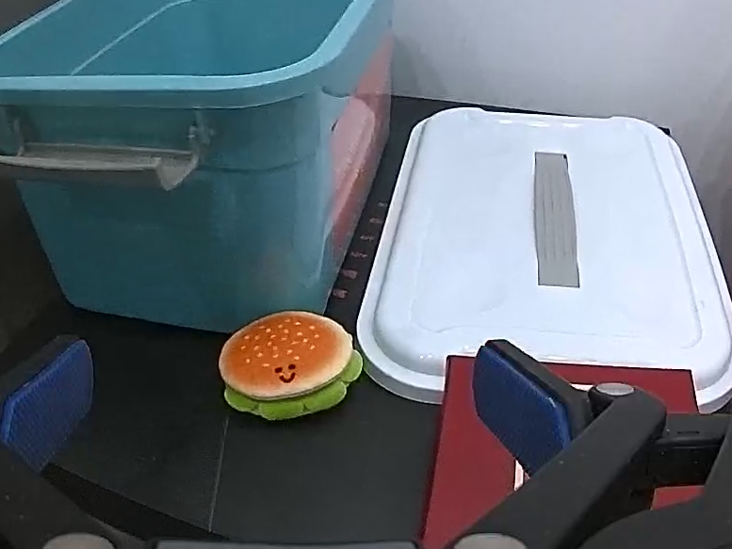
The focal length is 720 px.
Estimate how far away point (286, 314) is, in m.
0.331
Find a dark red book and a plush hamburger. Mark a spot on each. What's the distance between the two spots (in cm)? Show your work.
Dark red book: pixel (472, 465), depth: about 23.7 cm
Plush hamburger: pixel (294, 363), depth: about 30.5 cm
Difference across the image: about 6.7 cm
Depth difference = 30.5 - 23.7 = 6.8 cm
Straight-line distance = sqrt(difference across the image^2 + depth difference^2) = sqrt(6.7^2 + 6.8^2) = 9.5 cm
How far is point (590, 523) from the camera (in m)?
0.065
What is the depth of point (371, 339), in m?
0.332
